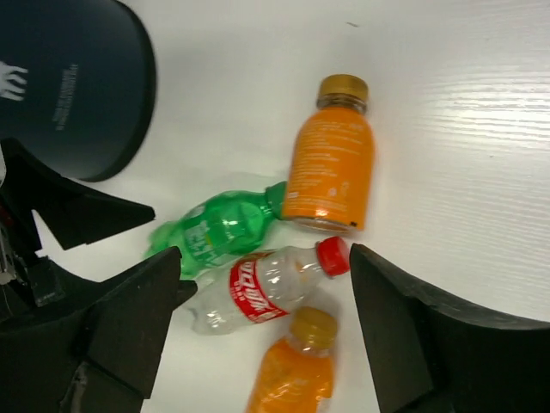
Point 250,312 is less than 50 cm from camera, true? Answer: Yes
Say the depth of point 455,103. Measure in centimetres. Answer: 25.1 cm
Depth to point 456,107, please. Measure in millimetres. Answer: 251 mm
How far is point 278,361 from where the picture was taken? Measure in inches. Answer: 11.0 in
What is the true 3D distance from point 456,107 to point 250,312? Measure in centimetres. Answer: 22.4 cm
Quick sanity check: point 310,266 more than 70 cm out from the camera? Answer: No
